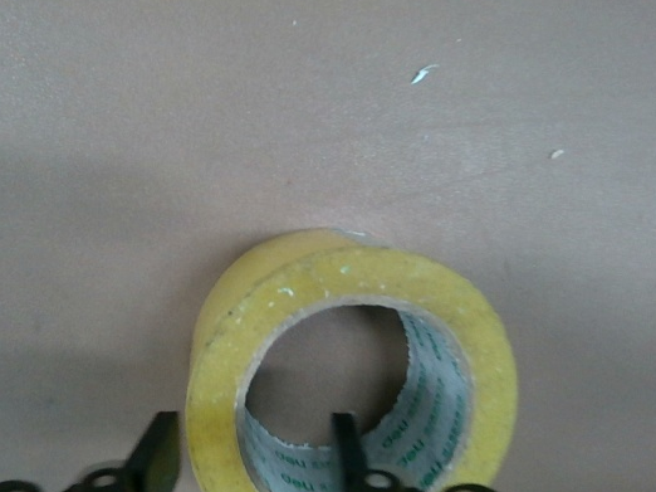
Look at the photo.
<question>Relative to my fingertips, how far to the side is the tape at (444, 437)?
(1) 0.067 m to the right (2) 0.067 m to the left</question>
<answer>(1)</answer>
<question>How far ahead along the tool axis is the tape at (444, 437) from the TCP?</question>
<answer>0.008 m</answer>
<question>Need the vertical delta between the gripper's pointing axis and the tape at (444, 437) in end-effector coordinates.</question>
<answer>0.004 m up</answer>
